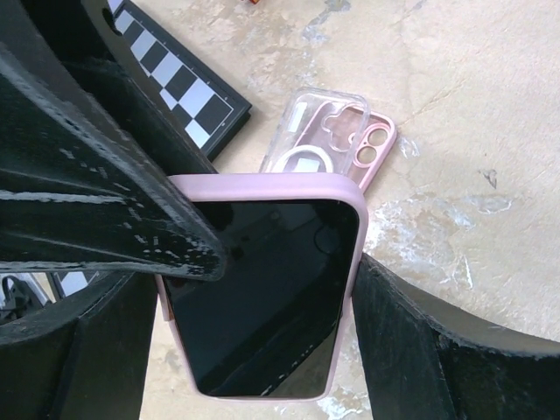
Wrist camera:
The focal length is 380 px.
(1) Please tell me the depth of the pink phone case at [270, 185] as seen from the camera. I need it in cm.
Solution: 11.3 cm
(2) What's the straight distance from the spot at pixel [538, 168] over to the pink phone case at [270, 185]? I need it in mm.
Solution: 237 mm
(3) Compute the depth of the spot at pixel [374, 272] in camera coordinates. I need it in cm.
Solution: 12.1 cm
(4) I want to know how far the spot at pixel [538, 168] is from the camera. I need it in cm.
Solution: 26.7 cm
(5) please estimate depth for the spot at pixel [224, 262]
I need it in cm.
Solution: 11.5 cm
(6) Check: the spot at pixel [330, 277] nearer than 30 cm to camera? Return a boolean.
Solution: True
